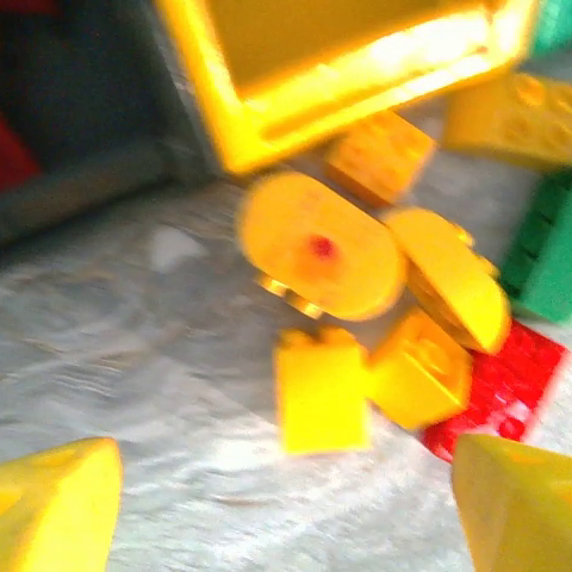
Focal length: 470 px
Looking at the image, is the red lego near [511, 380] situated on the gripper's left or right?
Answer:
right
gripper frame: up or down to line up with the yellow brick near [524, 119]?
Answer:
up
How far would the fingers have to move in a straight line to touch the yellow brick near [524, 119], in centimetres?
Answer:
16.8 cm
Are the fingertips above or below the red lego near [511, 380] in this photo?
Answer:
below
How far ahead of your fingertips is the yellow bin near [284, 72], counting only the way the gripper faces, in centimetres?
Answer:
10.0 cm
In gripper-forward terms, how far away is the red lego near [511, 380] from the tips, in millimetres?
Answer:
84 mm
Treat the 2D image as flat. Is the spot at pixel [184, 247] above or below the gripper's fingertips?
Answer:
above
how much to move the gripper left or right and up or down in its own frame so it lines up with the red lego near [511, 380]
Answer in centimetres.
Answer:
9.1 cm to the right / 4.2 cm down
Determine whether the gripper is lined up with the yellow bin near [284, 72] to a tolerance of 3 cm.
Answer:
no
